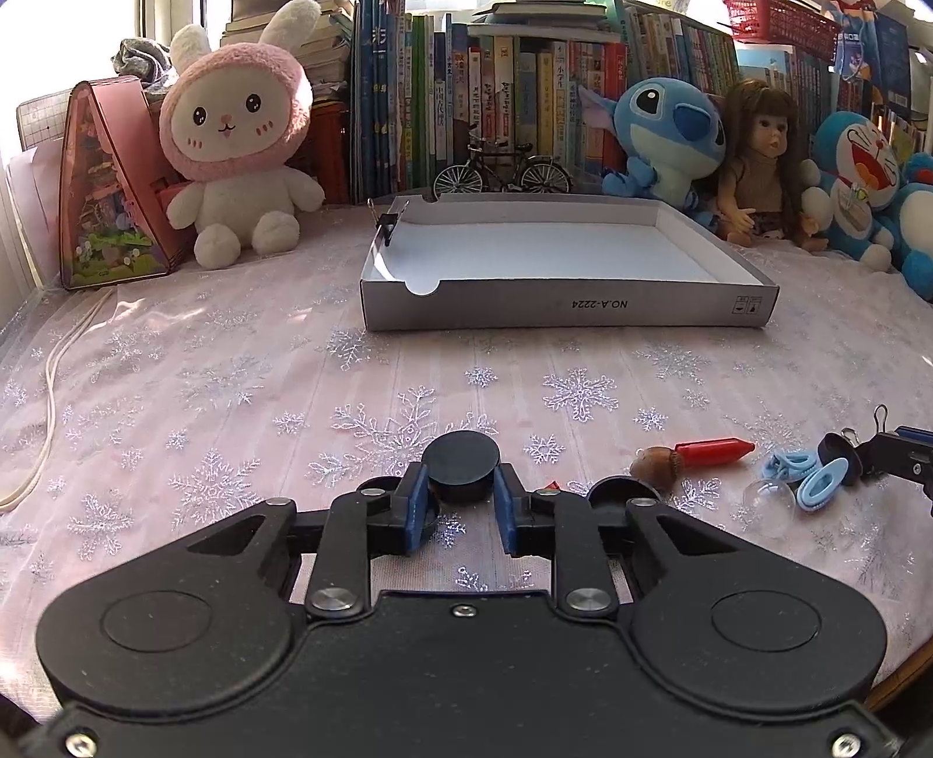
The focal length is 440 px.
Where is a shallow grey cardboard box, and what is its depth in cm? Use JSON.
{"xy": [569, 304], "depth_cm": 26.2}
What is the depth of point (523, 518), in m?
0.103
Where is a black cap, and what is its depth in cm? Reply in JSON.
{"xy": [462, 467], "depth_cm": 16.4}
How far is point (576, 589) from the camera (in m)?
0.063
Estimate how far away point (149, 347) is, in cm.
26.5
